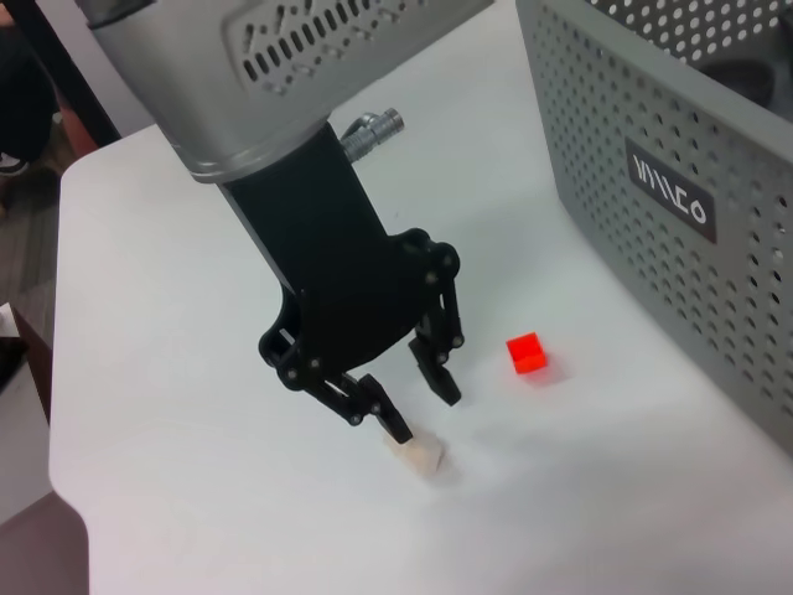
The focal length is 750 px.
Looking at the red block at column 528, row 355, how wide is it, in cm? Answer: Around 1.6 centimeters across.
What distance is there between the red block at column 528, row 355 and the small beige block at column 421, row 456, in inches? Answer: Just about 2.9 inches.
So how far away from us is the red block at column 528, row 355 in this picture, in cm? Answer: I'd estimate 36.8 centimeters.
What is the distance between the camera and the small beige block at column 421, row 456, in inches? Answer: I'd say 13.6 inches.
